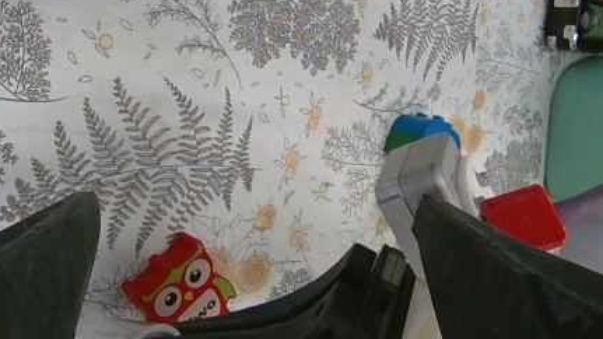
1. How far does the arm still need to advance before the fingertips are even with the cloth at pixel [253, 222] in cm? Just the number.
11.1
